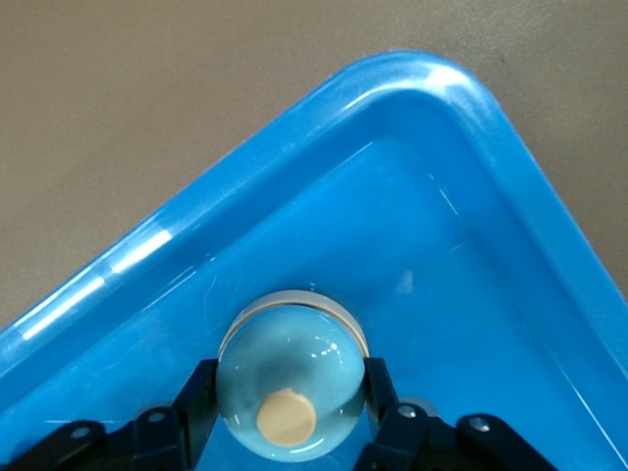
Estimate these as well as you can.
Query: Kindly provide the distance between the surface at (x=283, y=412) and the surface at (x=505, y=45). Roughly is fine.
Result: That's roughly 0.16 m.
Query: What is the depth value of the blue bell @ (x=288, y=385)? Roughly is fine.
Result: It's about 0.13 m away.
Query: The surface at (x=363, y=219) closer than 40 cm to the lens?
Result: yes
